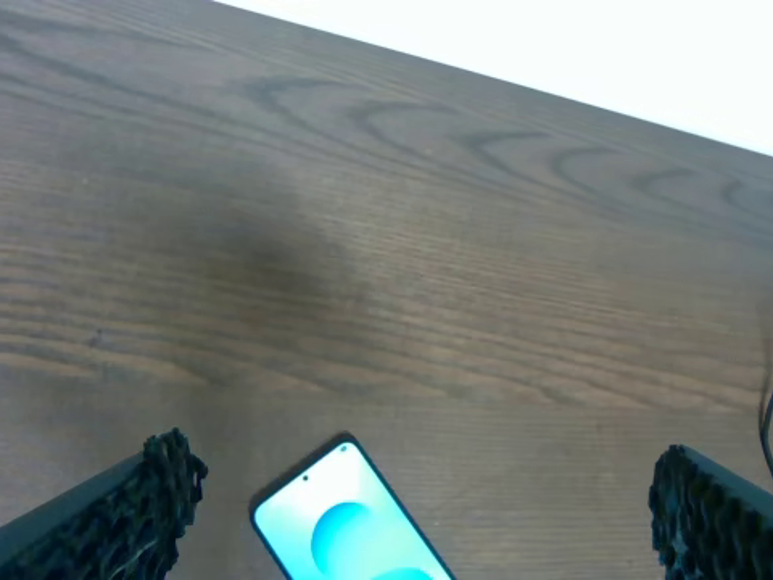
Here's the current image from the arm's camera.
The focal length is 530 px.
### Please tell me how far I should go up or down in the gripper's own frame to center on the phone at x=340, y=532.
18.8 cm down

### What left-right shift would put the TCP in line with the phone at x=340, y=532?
4.9 cm to the left

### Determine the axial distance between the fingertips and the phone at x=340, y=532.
~14.0 cm

